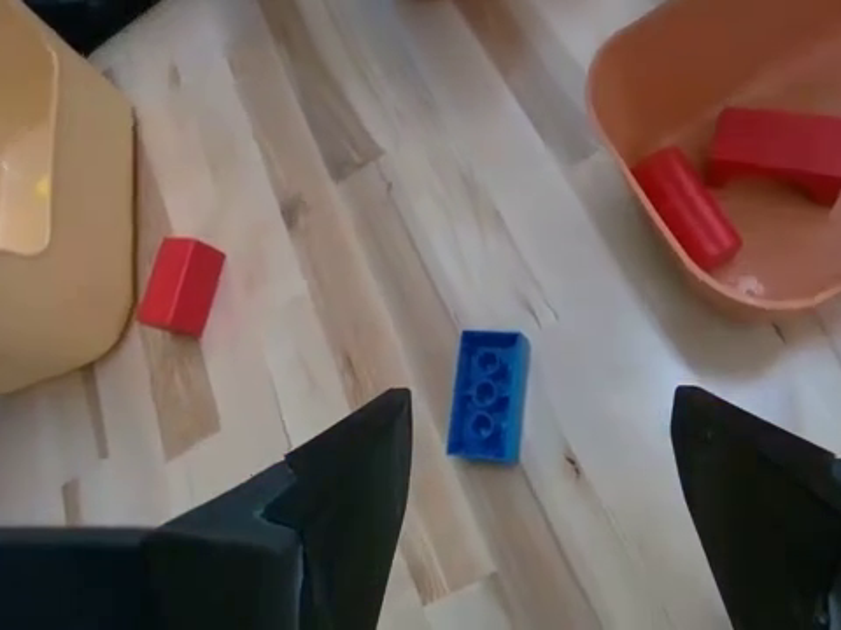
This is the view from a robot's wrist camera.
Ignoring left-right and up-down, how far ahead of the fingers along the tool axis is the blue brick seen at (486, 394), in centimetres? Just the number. 16.4
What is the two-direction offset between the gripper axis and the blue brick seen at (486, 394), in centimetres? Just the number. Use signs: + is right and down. (-1.0, 8.3)
